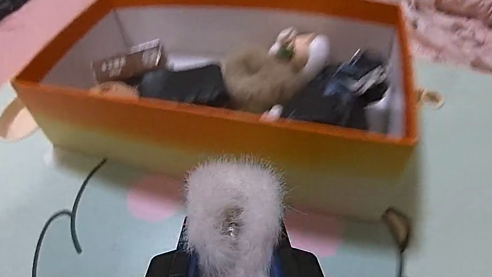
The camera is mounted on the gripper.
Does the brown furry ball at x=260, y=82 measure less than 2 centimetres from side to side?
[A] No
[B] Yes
A
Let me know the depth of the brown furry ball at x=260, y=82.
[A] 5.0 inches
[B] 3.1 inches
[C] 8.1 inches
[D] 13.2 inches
C
